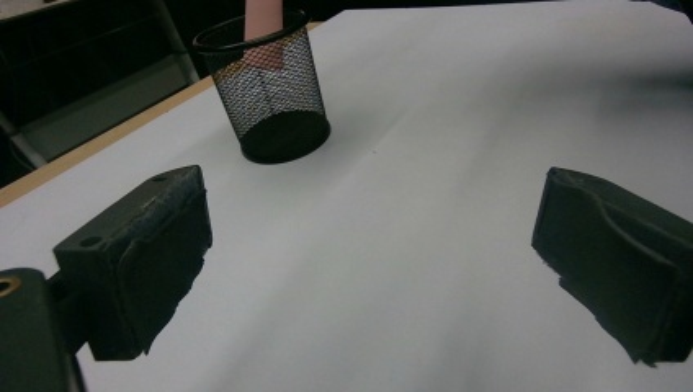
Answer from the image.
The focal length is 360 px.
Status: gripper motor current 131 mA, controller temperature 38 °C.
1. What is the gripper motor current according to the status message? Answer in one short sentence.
The gripper motor current is 131 mA.
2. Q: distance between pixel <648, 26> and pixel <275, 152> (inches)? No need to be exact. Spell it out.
seventeen inches
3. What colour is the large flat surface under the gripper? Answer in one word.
White
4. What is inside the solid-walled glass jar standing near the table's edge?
It's a mesh container, not a glass jar.
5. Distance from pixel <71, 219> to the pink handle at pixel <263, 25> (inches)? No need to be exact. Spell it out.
nine inches
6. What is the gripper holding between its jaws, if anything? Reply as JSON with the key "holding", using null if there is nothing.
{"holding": null}
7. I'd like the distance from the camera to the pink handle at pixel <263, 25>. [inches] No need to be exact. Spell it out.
ten inches
